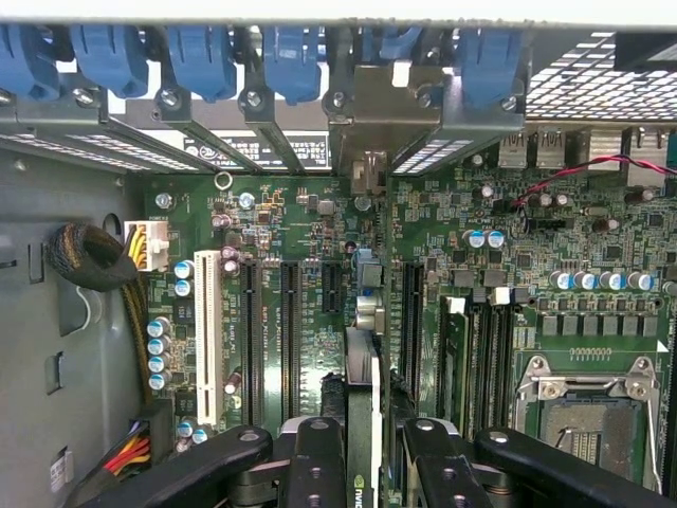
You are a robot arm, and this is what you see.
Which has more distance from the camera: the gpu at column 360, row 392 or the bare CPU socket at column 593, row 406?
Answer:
The bare CPU socket
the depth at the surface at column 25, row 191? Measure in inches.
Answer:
About 5.5 inches
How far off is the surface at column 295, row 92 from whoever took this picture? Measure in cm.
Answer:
About 9.3 centimeters
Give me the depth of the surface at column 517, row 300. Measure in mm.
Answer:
About 198 millimeters
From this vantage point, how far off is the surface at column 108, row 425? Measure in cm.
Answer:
About 19.1 centimeters
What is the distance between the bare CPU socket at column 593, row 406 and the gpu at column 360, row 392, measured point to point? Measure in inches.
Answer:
About 6.1 inches
